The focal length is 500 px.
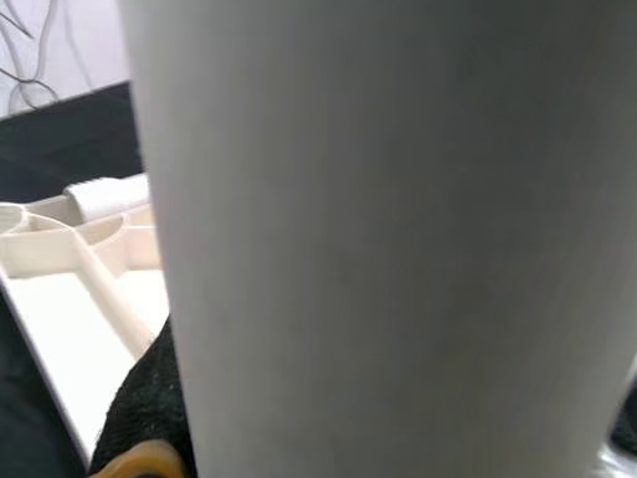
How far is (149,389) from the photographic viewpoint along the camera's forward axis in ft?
0.224

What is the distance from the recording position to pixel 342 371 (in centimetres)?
5.2

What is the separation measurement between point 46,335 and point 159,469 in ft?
0.827

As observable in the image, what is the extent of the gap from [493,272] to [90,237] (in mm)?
333

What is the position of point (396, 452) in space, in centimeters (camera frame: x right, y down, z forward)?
(0.9, 2.4, 5.6)

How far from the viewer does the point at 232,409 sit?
0.059 m

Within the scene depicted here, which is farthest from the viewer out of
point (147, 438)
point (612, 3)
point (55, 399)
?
point (55, 399)

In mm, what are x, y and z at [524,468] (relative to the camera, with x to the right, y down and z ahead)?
(24, 27, 61)

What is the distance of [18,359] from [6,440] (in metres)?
0.054

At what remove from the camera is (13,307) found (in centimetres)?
28.9

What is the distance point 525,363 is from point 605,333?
0.011 m

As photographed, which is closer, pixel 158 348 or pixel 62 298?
pixel 158 348

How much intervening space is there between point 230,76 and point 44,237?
0.330 meters

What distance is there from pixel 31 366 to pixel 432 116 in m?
0.298

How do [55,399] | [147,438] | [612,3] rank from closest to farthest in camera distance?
1. [612,3]
2. [147,438]
3. [55,399]

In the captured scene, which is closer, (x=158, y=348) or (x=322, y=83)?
(x=322, y=83)

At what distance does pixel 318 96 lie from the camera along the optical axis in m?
0.042

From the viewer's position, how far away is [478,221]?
0.148ft

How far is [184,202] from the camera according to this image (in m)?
0.053

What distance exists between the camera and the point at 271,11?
40 millimetres

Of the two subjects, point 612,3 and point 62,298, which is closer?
point 612,3

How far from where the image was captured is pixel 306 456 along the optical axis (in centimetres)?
5.8

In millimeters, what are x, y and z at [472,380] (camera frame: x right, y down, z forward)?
(16, 14, 52)
